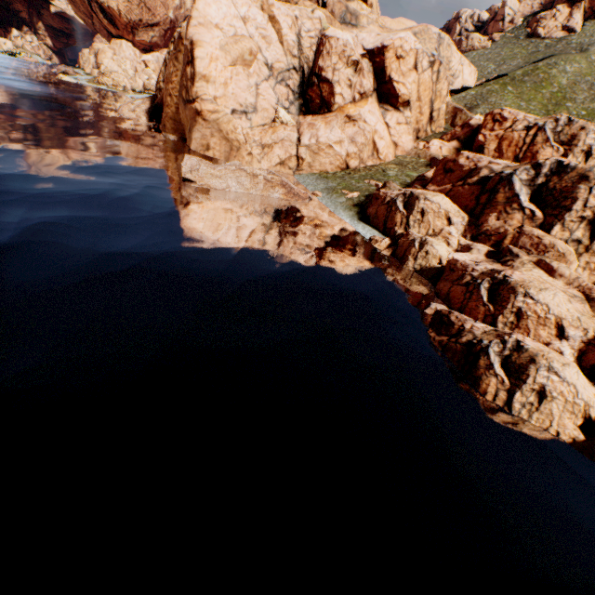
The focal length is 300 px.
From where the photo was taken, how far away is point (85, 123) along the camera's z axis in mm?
37000

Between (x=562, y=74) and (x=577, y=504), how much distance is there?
92.7 m

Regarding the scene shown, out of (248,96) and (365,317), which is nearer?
(365,317)

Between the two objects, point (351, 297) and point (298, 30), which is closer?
point (351, 297)

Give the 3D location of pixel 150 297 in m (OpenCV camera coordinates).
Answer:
(-6.24, 0.02, 12.60)

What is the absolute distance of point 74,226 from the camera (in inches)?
628

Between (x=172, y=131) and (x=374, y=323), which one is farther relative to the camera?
(x=172, y=131)

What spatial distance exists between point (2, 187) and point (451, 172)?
112 feet

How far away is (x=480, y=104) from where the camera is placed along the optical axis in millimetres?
60219

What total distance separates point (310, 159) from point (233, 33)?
19510 millimetres

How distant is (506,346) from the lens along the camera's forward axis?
43.0 feet

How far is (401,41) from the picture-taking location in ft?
141

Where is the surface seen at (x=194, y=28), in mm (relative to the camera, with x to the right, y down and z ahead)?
(-12744, -33389, 36906)

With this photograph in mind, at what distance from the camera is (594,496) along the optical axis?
9688mm

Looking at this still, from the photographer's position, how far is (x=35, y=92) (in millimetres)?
46594

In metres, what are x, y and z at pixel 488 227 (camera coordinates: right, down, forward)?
(14.40, -5.29, 22.42)

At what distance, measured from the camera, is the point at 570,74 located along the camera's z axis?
65.1 m

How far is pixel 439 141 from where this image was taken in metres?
48.8

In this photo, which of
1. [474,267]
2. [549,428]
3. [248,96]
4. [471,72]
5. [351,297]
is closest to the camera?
[549,428]

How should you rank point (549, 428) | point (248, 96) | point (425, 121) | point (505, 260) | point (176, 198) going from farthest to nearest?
point (425, 121), point (248, 96), point (176, 198), point (505, 260), point (549, 428)

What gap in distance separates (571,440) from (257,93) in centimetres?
5006

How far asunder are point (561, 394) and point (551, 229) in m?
13.9

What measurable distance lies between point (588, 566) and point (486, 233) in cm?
2004
